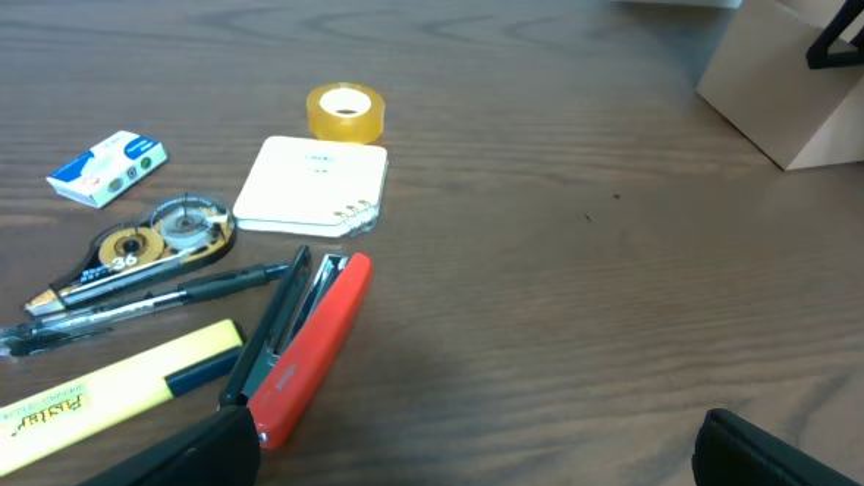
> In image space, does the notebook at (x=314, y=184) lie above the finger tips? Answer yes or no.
Yes.
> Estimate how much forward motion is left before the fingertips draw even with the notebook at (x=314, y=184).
Roughly 21.3 cm ahead of the tips.
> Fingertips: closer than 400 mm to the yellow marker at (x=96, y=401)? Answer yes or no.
yes
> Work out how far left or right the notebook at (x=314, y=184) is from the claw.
Looks like 9.6 cm left.
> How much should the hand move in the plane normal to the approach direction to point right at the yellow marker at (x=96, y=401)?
The gripper should go 15.2 cm left and 6.2 cm down.
